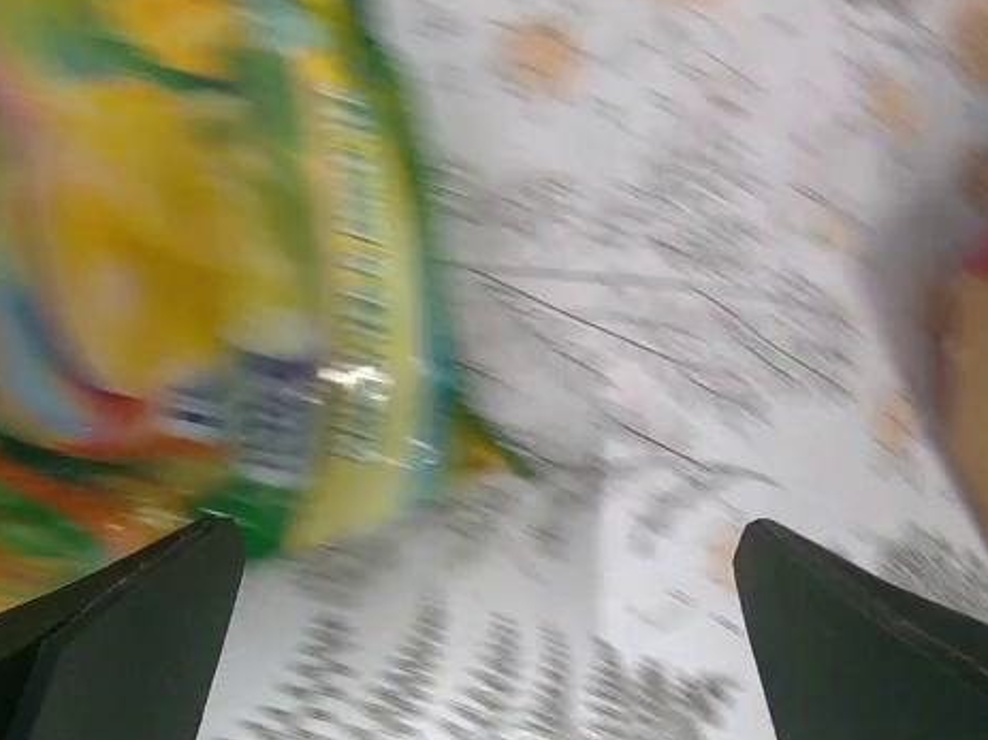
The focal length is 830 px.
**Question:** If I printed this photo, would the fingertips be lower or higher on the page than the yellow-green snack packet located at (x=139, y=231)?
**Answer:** Lower

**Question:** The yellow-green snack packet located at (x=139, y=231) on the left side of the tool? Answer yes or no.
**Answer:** Yes

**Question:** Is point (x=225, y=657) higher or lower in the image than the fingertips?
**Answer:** Lower

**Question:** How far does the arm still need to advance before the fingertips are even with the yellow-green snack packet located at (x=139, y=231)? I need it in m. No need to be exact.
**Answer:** 0.03 m

